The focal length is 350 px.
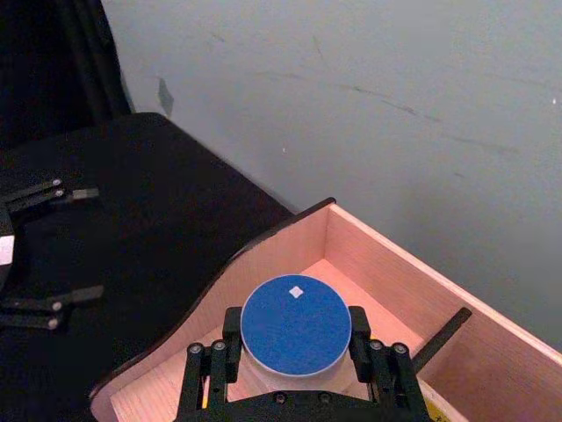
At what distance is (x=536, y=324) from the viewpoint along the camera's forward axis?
0.856 ft

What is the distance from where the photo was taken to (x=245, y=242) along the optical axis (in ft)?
1.357

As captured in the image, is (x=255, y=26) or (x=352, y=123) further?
(x=255, y=26)

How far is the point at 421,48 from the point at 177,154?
0.425 m

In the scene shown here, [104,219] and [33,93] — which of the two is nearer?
[104,219]

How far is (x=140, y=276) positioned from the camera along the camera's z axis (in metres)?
0.375

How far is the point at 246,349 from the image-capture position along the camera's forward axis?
0.454 feet

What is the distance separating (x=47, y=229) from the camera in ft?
1.418

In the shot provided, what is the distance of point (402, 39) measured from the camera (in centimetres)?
24.6

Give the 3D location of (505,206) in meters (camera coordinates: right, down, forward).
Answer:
(0.159, -0.004, 0.240)

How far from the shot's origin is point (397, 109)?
274 mm

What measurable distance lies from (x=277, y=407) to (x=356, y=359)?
5.1 cm

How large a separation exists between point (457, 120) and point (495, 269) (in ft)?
0.395

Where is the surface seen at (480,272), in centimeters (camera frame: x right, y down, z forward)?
(16.4, 5.0, 27.9)

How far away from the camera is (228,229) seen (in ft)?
1.412

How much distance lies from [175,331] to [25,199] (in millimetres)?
147

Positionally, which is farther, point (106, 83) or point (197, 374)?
point (106, 83)
